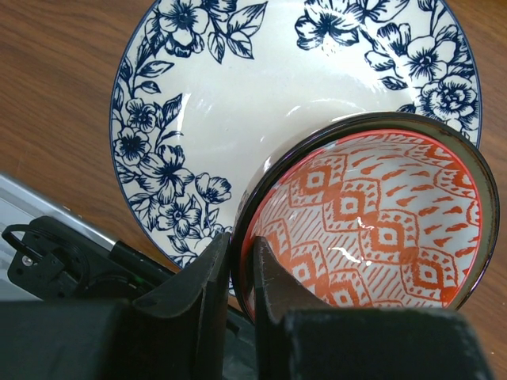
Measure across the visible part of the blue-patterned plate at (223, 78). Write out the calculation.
True size ~ 20.1 cm
Edge pixels: (113, 158), (452, 16)
Size in pixels = sqrt((452 - 113)**2 + (158 - 16)**2) = 368 px
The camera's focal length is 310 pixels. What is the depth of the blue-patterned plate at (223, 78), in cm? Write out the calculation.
Depth = focal length * true size / size in pixels = 310 * 20.1 / 368 = 16.9 cm
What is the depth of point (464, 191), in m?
0.140
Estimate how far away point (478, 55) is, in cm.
21.3
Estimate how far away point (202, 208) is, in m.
0.211
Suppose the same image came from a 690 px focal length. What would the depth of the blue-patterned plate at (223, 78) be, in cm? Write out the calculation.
Depth = focal length * true size / size in pixels = 690 * 20.1 / 368 = 37.7 cm
